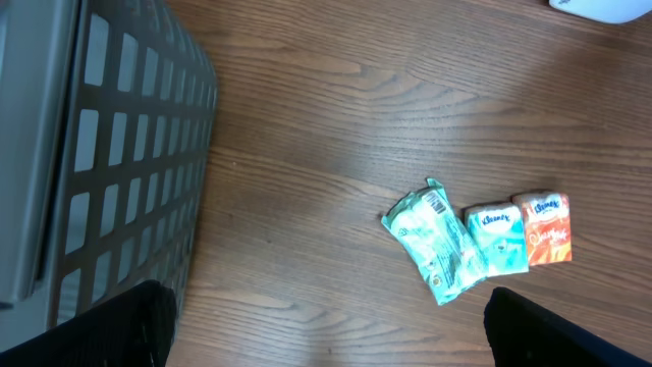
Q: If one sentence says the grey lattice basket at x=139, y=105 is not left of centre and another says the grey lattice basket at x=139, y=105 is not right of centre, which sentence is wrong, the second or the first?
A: the first
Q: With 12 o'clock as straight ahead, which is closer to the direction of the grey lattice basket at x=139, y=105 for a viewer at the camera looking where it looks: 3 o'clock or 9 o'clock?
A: 9 o'clock
